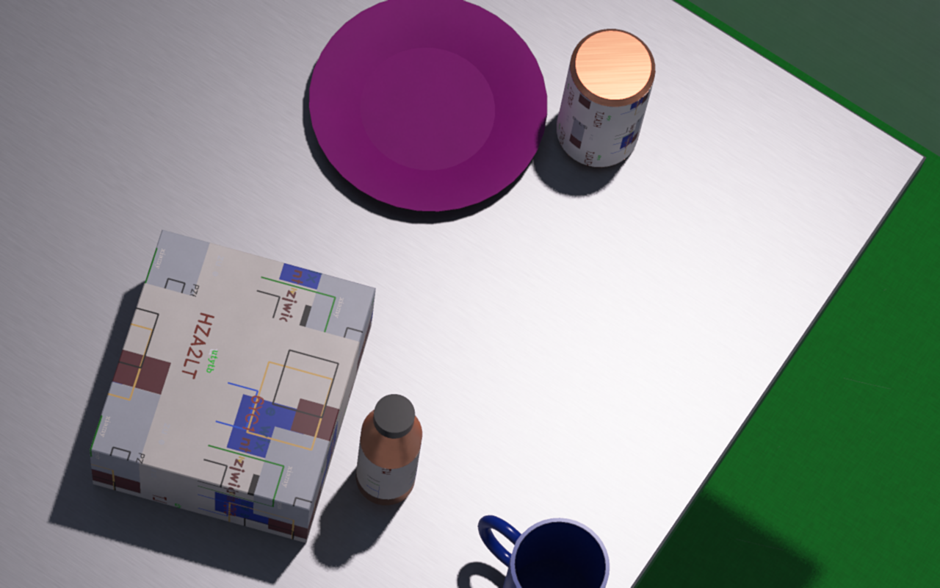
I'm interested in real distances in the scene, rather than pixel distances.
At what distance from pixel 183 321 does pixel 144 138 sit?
8.07 inches

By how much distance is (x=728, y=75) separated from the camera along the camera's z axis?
279.7 cm

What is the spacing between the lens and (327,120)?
8.998 ft

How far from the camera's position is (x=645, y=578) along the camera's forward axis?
336.6cm

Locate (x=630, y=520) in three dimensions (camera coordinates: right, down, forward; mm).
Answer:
(122, 173, 2650)

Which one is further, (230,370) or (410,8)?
(410,8)

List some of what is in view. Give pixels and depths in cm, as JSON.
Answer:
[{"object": "can", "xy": [605, 97], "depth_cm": 264.7}, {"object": "bottle", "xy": [388, 450], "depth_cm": 254.0}]

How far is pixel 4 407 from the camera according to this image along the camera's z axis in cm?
265.0

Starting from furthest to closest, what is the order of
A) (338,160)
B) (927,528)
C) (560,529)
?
(927,528) → (338,160) → (560,529)

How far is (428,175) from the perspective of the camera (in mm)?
2739

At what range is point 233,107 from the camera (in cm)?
275.7

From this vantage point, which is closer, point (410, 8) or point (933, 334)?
point (410, 8)

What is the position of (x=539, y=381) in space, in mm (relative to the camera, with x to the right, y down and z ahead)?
(54, 67, 2688)

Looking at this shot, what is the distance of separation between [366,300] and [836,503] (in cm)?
92.6

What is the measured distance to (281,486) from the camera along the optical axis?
2558mm

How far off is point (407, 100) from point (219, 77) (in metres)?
0.151

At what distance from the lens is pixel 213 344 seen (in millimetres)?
2596

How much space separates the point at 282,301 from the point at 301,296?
15 millimetres
